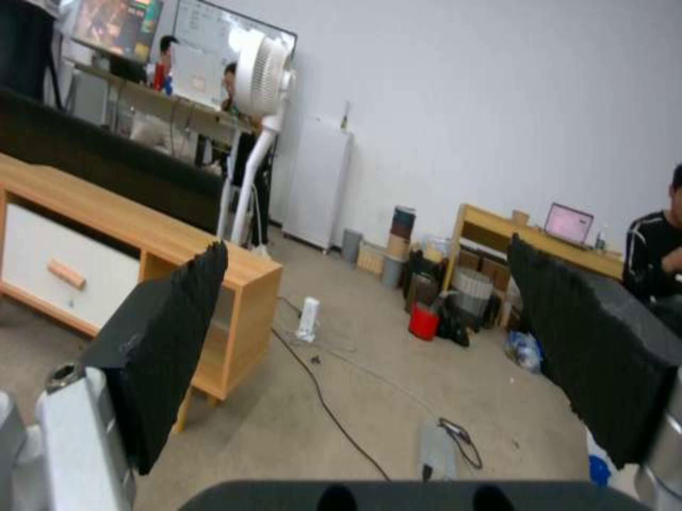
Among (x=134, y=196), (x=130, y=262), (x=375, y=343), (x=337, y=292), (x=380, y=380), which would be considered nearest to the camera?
(x=130, y=262)

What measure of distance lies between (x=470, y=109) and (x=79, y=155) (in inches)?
135.06

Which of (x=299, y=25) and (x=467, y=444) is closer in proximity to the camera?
(x=467, y=444)

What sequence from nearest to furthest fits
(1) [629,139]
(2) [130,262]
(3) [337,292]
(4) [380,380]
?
1. (2) [130,262]
2. (4) [380,380]
3. (3) [337,292]
4. (1) [629,139]

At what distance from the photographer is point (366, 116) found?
386.8cm

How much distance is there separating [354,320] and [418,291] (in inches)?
25.02

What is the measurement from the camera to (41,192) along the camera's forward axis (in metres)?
0.995

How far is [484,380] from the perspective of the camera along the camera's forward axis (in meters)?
2.090

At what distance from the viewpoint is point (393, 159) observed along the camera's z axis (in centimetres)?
386.7

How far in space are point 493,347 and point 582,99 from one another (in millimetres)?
2184

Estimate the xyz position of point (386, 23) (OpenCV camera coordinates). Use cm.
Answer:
(47.6, -189.2, 370.7)

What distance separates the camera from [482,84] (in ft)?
11.780

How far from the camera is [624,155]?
3.374 m

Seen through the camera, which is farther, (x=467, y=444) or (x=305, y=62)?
(x=305, y=62)

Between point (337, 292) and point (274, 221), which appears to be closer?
point (337, 292)

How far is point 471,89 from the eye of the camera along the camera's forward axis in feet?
11.862

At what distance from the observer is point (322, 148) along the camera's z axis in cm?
365.1

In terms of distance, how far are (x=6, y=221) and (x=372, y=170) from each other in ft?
10.756

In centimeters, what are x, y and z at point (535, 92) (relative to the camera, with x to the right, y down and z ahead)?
(195.6, -125.3, 348.7)

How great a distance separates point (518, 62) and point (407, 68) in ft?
3.665

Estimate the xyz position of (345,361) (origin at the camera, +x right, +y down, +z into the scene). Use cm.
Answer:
(1.5, 39.3, 172.6)

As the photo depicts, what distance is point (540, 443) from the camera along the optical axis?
1641 mm

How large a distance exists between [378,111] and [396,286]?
1.502 metres
